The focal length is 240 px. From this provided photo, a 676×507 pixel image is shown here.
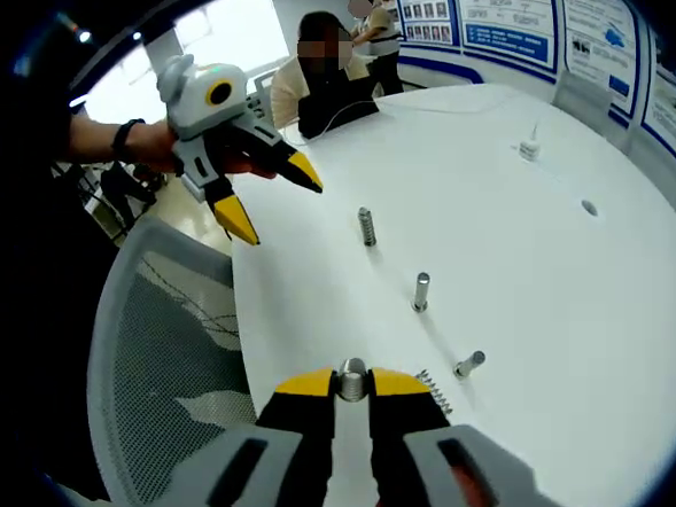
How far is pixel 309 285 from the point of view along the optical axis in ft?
0.96

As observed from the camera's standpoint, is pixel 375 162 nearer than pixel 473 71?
Yes

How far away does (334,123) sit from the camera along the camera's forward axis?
1.868 ft

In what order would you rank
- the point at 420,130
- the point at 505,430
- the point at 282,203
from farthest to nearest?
the point at 420,130 → the point at 282,203 → the point at 505,430

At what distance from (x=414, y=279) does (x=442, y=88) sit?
32.34 inches

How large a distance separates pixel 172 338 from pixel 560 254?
1.716ft

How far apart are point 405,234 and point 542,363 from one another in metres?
0.23

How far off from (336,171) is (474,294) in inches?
12.70

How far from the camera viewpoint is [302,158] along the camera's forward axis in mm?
227

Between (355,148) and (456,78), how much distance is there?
278.6 centimetres

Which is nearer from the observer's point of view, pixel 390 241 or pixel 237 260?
pixel 390 241

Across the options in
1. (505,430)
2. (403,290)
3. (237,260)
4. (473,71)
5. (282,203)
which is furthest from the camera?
(473,71)

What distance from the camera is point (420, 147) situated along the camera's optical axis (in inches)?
17.00

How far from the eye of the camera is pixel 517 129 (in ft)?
1.42

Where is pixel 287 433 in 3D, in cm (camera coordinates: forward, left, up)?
(5.3, 1.5, -5.0)

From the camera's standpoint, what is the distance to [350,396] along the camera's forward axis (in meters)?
0.10

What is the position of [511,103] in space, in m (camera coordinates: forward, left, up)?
(0.547, -0.583, 0.522)

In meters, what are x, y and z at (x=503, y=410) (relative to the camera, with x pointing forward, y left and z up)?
(0.151, -0.153, -0.149)

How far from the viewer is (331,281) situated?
0.29 metres

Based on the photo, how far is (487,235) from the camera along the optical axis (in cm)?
27.4

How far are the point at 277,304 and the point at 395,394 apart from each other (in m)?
0.23

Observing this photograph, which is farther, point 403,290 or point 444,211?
point 444,211

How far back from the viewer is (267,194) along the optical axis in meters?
0.44
